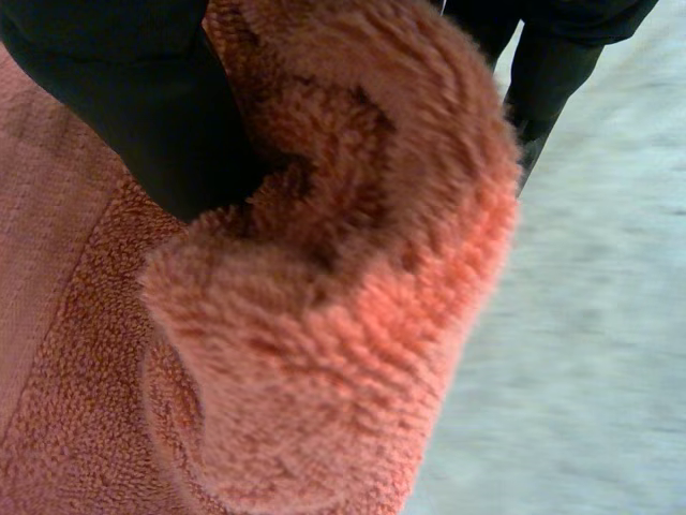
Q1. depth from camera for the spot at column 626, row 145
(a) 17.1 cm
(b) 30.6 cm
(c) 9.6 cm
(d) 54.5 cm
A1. d

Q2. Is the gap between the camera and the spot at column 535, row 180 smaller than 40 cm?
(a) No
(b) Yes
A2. a

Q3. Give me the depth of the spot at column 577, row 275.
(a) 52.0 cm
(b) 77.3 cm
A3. a

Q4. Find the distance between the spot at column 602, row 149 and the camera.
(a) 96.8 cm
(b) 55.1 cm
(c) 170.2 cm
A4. b

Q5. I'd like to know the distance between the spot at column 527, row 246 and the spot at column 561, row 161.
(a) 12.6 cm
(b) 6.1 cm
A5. a

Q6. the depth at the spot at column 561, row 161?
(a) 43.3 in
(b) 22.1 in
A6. b

